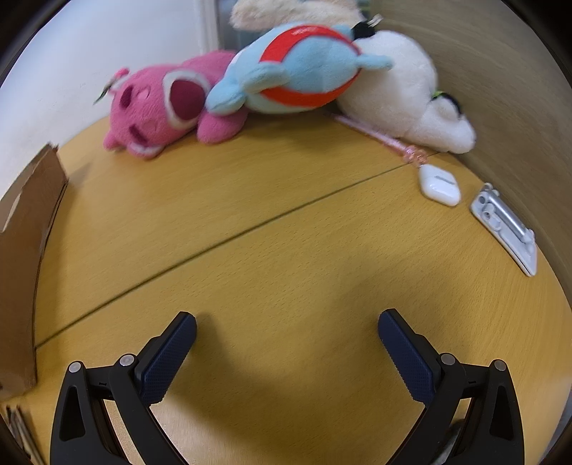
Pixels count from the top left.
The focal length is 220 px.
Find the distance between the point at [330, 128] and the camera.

24.4 cm

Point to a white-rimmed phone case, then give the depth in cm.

I don't see the white-rimmed phone case anywhere in the frame.

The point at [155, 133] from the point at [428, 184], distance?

28.6 cm

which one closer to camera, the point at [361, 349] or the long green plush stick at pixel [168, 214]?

I can't tell, because I don't see any long green plush stick.

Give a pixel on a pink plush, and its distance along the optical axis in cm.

[161, 104], 16.7 cm

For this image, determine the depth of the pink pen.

22.3 cm

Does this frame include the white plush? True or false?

true

